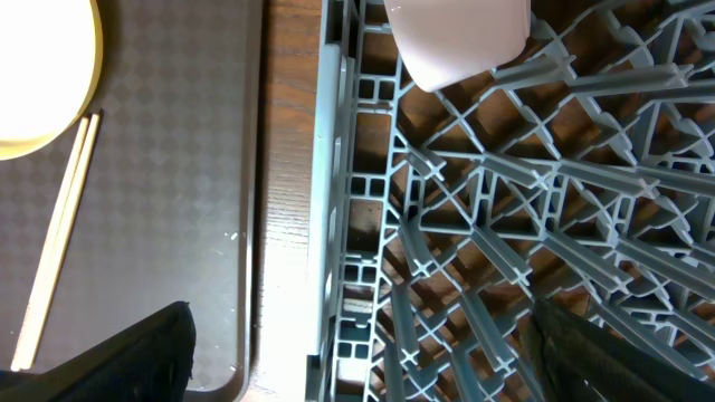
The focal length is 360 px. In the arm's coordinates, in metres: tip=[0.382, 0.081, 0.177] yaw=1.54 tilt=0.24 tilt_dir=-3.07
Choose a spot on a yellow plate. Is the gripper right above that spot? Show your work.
Yellow plate: at (50, 28)
Where the gripper would land: (362, 200)
Error right in the image ≈ -0.219 m
Error up in the image ≈ 0.123 m
Image right, in the arm's axes = (cos(yaw), sin(yaw)) = (cos(1.54), sin(1.54)) = (0.031, 1.000)
Image up, in the arm's axes = (-sin(yaw), cos(yaw)) = (-1.000, 0.031)
Move = error right * image right + error up * image up = -0.219 * (0.031, 1.000) + 0.123 * (-1.000, 0.031) = (-0.130, -0.215) m
Target = tip + move = (0.382, 0.081) + (-0.130, -0.215) = (0.252, -0.134) m
Distance to move = sqrt((-0.130)^2 + (-0.215)^2) = 0.251 m
Lined up (within 0.02 m)? 0.251 >= 0.02, so no
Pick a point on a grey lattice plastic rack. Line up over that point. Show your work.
Grey lattice plastic rack: at (388, 352)
Where the gripper would land: (362, 200)
Error right in the image ≈ 0.022 m
Error up in the image ≈ -0.117 m
Image right, in the arm's axes = (cos(yaw), sin(yaw)) = (cos(1.54), sin(1.54)) = (0.031, 1.000)
Image up, in the arm's axes = (-sin(yaw), cos(yaw)) = (-1.000, 0.031)
Move = error right * image right + error up * image up = 0.022 * (0.031, 1.000) + (-0.117) * (-1.000, 0.031) = (0.118, 0.018) m
Target = tip + move = (0.382, 0.081) + (0.118, 0.018) = (0.500, 0.099) m
Distance to move = sqrt(0.118^2 + 0.018^2) = 0.119 m
Already lined up (within 0.02 m)? 0.119 >= 0.02, so no
